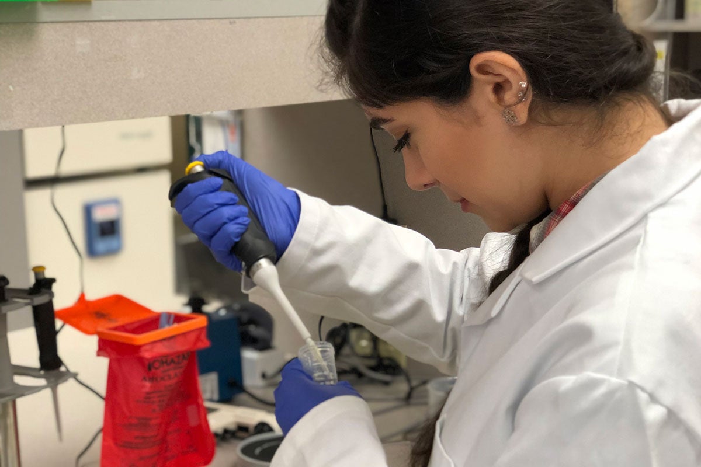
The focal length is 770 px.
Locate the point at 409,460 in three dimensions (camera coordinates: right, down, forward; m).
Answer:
(0.09, 0.33, 1.11)

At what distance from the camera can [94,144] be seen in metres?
2.29

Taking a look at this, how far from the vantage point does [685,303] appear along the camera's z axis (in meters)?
0.69

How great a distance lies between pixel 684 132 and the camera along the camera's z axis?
792 millimetres

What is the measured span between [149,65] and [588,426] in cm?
69

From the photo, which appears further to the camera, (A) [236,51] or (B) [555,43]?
(A) [236,51]

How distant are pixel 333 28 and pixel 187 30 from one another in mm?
252

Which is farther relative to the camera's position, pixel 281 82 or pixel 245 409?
pixel 245 409

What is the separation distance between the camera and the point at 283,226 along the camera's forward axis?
96 cm

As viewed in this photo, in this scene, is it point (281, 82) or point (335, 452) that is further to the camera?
point (281, 82)

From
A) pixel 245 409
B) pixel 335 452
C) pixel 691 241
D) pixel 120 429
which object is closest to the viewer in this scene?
pixel 691 241

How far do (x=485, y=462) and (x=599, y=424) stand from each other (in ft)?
0.53

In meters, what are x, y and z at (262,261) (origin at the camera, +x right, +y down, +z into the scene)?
(-0.10, 0.03, 0.90)

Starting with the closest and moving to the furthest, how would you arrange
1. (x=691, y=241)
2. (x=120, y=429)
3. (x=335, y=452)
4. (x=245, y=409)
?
(x=691, y=241)
(x=335, y=452)
(x=120, y=429)
(x=245, y=409)

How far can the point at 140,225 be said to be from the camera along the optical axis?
2445 mm

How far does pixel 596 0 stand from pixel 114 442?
33.5 inches

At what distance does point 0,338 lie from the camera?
1.06 metres

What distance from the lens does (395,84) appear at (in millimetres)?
821

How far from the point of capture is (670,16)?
1.98 m

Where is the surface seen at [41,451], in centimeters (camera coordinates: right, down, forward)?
(-53, 37, 130)

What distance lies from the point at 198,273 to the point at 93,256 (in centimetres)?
37

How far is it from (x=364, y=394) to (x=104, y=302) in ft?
2.13

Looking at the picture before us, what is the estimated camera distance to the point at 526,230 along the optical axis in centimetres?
97
